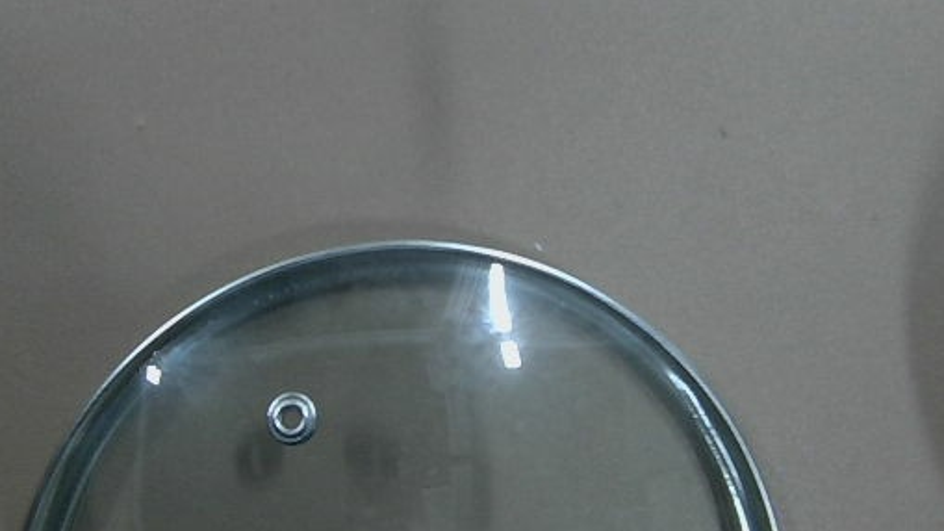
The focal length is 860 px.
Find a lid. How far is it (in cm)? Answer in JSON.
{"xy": [357, 409], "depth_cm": 19.8}
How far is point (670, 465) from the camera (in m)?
0.203
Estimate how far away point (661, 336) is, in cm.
20.1
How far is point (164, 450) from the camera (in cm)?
19.4
